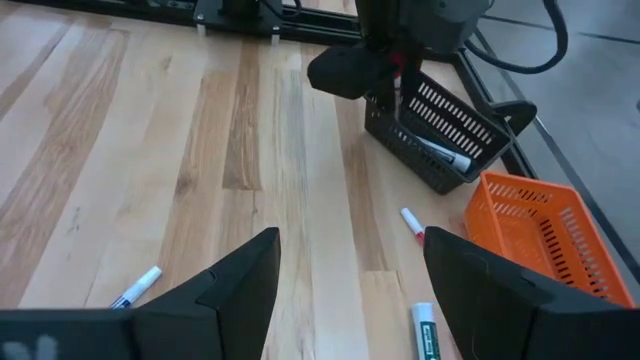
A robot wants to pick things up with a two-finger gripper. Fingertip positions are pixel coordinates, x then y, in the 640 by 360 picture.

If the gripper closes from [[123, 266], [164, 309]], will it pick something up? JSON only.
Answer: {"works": true}

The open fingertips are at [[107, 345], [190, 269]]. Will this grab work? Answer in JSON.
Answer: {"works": false, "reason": "misses"}

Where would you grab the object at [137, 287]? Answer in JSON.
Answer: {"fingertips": [[128, 276], [155, 301]]}

